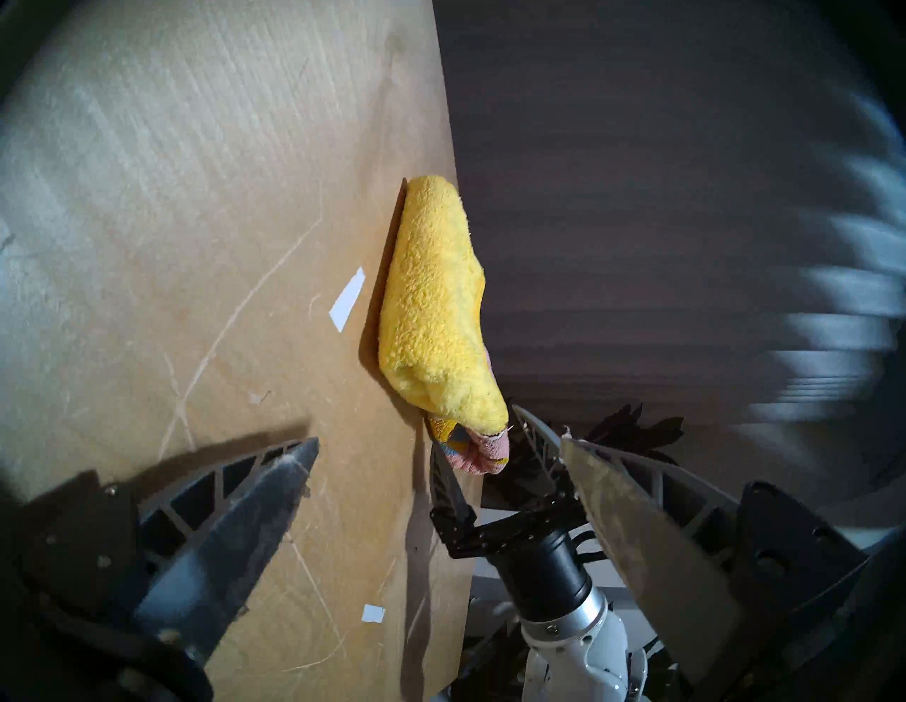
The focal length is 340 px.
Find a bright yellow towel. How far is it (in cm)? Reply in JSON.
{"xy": [432, 359], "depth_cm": 20.3}
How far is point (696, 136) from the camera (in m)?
0.793
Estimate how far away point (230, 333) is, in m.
0.110
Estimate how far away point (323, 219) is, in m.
0.161
